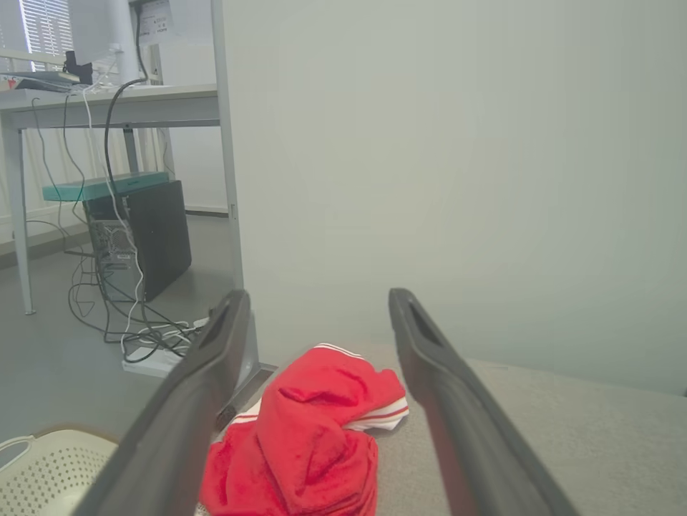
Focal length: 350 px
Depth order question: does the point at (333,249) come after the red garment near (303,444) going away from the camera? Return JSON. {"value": true}
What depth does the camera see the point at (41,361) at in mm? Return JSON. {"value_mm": 1055}
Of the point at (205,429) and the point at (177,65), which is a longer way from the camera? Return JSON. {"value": "point at (177,65)"}
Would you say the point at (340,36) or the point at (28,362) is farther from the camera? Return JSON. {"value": "point at (28,362)"}
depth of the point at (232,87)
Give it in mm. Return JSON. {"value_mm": 725}
